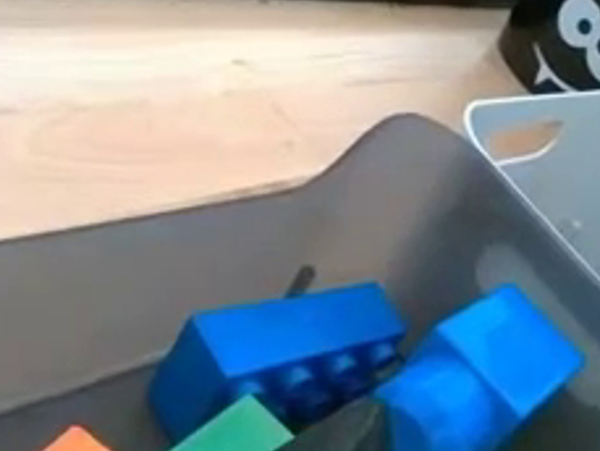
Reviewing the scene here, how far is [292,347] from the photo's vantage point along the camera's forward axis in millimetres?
227

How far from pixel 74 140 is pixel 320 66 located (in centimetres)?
14.7

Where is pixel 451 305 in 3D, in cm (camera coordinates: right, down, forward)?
(4.7, 2.5, 26.0)

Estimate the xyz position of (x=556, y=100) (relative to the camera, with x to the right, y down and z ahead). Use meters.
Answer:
(0.098, -0.049, 0.319)

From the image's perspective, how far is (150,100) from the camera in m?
0.344

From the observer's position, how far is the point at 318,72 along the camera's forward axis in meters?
0.416

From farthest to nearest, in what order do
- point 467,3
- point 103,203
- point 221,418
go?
1. point 467,3
2. point 103,203
3. point 221,418

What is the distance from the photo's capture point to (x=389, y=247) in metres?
0.268

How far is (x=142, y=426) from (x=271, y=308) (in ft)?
0.150

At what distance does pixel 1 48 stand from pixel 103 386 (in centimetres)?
14.2

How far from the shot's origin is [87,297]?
216mm

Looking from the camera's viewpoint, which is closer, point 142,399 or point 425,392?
point 425,392

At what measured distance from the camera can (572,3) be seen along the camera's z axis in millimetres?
495

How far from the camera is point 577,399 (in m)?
0.237

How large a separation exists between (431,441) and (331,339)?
0.152 feet

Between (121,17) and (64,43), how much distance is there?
3.6 centimetres

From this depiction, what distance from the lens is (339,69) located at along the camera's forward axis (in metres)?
0.427

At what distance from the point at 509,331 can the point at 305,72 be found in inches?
8.66

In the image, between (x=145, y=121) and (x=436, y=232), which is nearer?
(x=436, y=232)

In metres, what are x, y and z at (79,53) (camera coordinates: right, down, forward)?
(-0.077, -0.062, 0.345)

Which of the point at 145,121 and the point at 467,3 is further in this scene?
the point at 467,3

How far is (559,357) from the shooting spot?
0.724 feet

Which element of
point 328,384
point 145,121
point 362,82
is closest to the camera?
point 328,384
